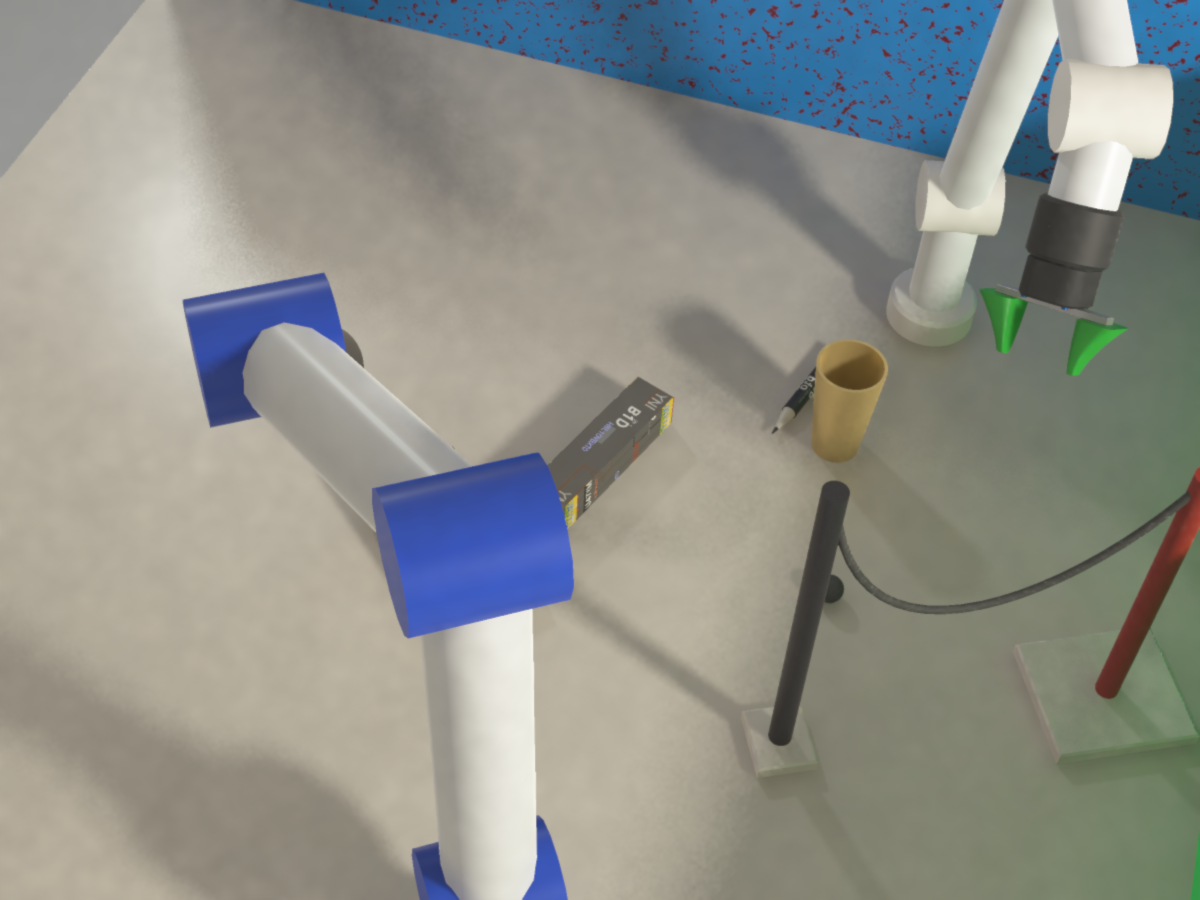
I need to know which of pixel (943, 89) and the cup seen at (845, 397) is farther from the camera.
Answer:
Pixel (943, 89).
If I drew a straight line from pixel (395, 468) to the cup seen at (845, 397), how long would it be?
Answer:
0.71 m.
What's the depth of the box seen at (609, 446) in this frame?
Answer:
1.70 m.
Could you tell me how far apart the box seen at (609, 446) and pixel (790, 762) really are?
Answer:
0.35 m.
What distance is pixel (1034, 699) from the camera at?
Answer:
1.58 m.
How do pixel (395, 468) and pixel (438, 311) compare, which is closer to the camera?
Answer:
Pixel (395, 468).
